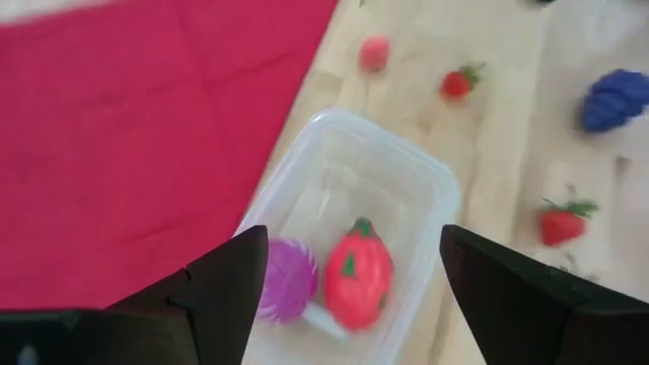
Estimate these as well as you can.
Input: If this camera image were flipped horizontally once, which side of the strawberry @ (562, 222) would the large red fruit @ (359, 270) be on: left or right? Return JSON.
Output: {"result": "right"}
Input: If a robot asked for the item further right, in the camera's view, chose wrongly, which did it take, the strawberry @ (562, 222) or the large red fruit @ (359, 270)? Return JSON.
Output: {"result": "the large red fruit"}
